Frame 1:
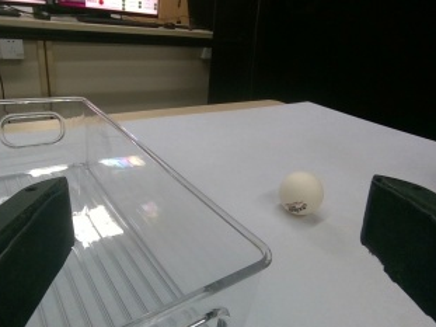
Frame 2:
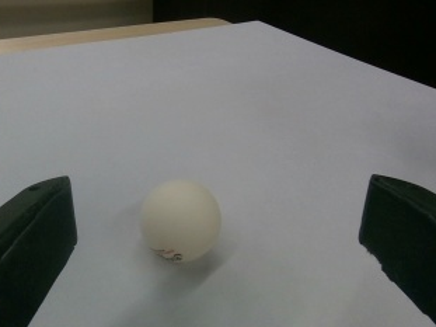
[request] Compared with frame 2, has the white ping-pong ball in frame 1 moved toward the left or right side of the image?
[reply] right
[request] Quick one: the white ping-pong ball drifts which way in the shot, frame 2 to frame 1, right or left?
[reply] right
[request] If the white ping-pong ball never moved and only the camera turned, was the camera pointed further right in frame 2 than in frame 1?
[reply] yes
